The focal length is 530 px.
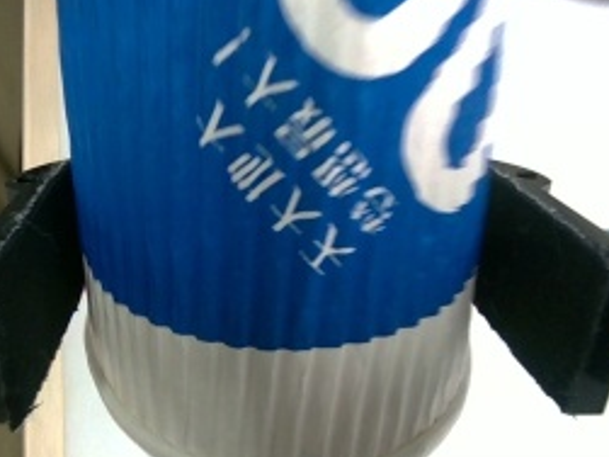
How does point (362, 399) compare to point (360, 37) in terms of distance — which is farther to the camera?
point (362, 399)

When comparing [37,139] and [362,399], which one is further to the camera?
[37,139]

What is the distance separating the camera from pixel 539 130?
23.7 centimetres

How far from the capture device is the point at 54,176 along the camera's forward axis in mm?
93

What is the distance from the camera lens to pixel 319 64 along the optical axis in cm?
5.4

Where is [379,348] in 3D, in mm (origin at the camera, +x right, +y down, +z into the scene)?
(10, 17, 78)

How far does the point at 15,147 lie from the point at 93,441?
0.19 meters

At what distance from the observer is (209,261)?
2.61 inches

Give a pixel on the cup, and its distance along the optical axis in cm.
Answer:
(272,200), 6.2 cm

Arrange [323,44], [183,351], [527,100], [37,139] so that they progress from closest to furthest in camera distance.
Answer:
[323,44], [183,351], [37,139], [527,100]

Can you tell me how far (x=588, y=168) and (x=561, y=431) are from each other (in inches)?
4.16

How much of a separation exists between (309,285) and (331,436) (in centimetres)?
2.6

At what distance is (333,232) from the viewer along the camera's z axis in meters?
0.07

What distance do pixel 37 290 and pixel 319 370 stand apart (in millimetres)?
45

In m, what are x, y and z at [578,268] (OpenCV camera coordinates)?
(0.035, 0.005, 0.074)

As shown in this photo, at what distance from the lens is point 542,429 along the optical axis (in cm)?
20.0

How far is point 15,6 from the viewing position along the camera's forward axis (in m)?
0.29

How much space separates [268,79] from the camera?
5.5 cm
